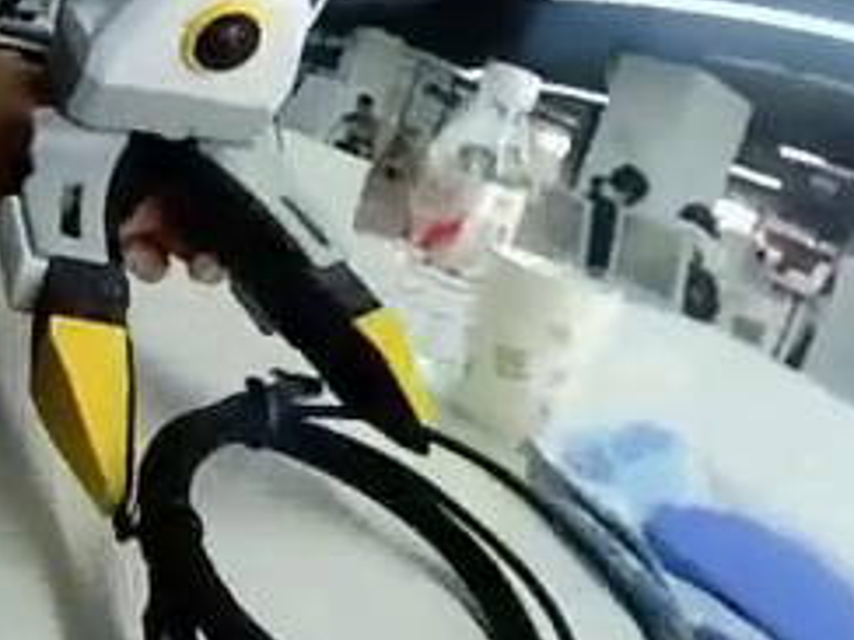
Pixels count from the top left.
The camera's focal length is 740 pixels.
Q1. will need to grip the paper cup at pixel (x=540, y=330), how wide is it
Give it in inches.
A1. roughly 2.4 inches

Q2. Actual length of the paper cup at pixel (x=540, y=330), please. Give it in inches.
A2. roughly 3.4 inches

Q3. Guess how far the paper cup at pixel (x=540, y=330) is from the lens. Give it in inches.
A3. roughly 13.2 inches

